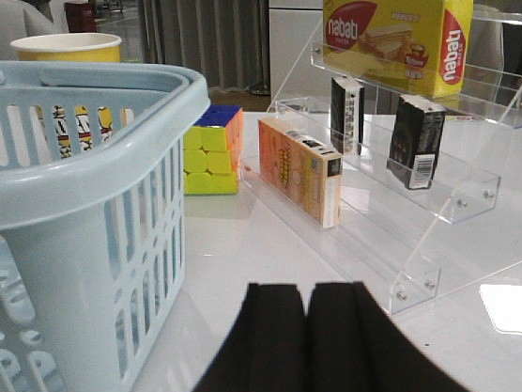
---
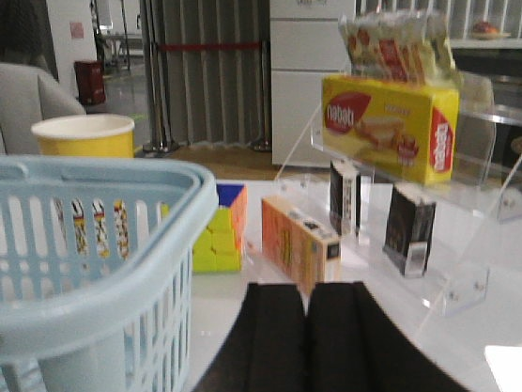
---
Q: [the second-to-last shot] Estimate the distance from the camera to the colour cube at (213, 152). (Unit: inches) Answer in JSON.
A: {"answer_in": 21.7}
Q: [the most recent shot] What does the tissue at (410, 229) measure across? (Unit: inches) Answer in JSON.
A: {"answer_in": 1.9}
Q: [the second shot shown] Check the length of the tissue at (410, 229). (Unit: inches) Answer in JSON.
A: {"answer_in": 3.2}
